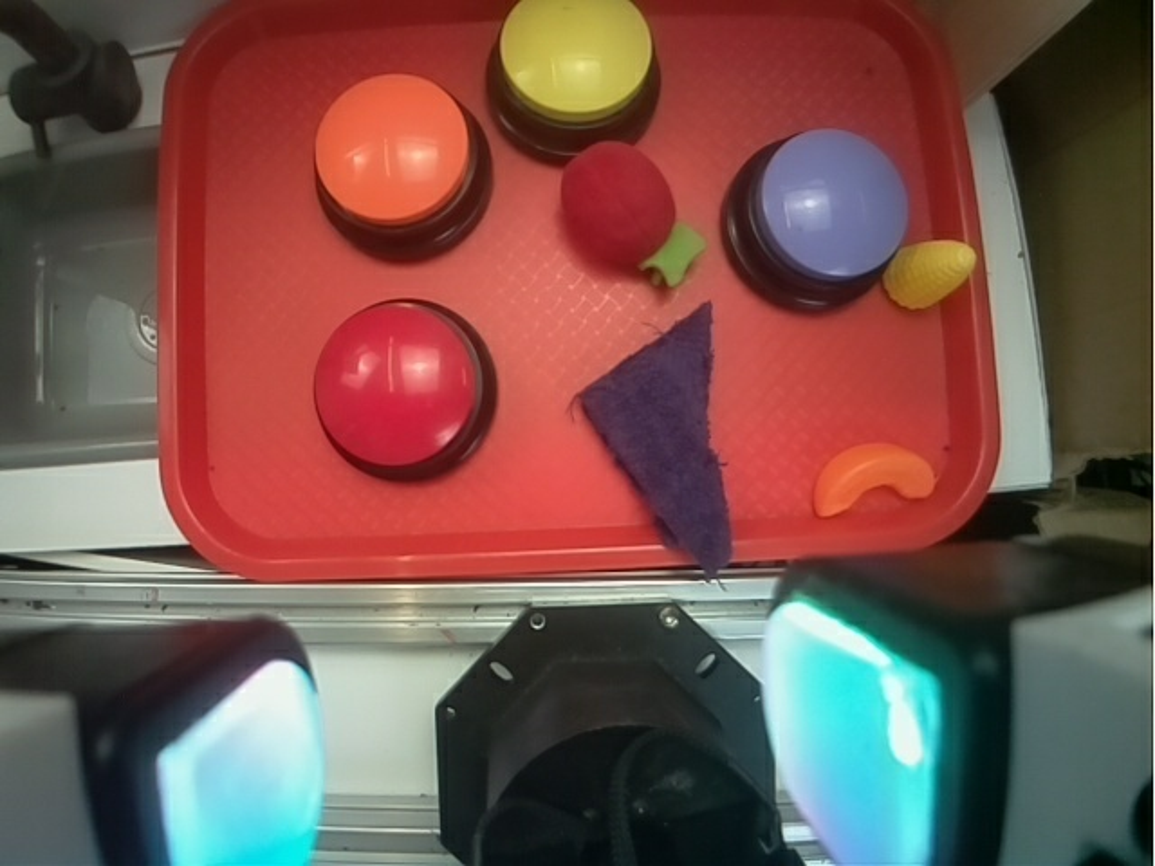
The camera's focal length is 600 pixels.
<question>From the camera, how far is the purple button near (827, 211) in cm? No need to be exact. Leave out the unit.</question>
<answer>26</answer>
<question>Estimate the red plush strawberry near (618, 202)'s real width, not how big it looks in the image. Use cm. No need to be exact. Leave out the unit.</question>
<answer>4</answer>
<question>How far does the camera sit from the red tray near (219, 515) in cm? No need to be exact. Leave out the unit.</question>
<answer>29</answer>
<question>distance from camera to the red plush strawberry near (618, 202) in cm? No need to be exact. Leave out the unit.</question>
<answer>26</answer>
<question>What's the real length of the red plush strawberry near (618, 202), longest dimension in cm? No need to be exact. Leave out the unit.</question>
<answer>7</answer>
